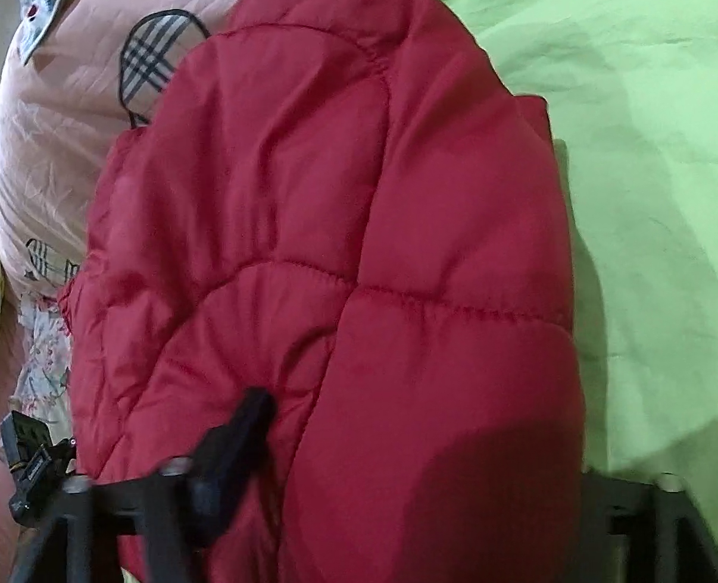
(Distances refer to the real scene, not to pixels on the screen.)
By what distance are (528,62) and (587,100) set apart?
0.040 meters

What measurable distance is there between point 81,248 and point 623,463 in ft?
1.952

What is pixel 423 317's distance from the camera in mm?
80

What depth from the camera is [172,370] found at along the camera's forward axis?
4.54 inches

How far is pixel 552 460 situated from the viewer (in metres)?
0.059

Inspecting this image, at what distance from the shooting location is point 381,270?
0.088 meters

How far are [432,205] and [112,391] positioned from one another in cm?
14.5

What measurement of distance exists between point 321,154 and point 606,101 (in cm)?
10.8

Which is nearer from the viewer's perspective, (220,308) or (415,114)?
(415,114)

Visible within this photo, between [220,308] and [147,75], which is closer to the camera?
[220,308]

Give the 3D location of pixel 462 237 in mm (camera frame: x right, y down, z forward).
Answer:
(23, -12, 79)

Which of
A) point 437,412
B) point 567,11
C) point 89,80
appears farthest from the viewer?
point 89,80

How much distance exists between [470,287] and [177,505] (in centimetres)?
8.0

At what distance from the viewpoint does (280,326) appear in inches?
3.89

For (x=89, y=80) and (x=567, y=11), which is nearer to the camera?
(x=567, y=11)

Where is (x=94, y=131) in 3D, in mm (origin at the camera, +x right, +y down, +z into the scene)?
(-262, -158, 264)

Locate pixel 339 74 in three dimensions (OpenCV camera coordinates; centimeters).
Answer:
(-0.6, -6.6, 9.6)

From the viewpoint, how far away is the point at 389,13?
0.090 metres

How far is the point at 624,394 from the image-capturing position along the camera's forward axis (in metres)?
0.078

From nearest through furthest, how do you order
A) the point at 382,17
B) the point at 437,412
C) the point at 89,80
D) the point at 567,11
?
the point at 437,412 < the point at 382,17 < the point at 567,11 < the point at 89,80

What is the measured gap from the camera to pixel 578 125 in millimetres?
107

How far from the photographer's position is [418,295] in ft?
0.270

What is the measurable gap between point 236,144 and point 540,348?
0.366 ft
